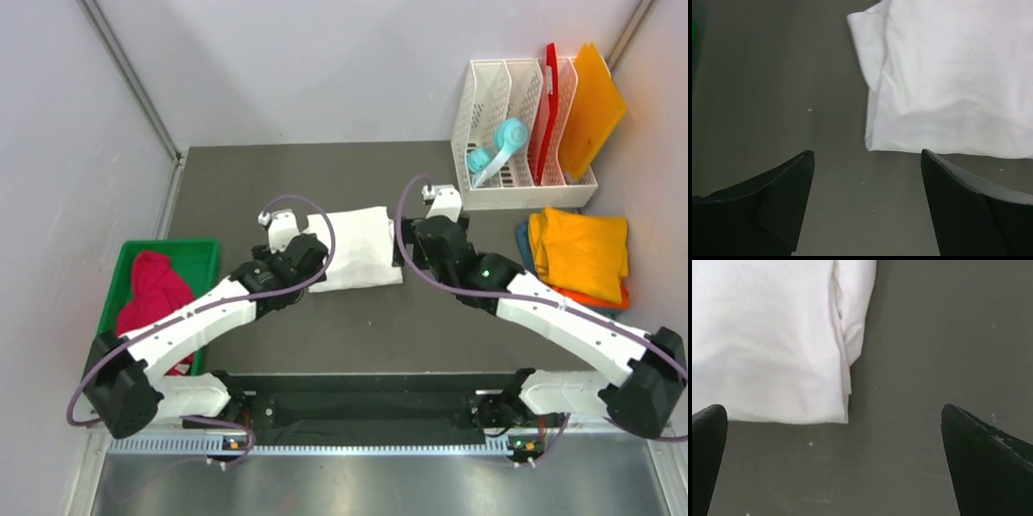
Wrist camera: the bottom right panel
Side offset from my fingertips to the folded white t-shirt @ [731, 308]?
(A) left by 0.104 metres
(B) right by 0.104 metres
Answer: (A) left by 0.104 metres
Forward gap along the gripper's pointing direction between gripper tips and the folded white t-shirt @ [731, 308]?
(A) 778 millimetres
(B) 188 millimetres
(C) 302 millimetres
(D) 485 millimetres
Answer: (B) 188 millimetres
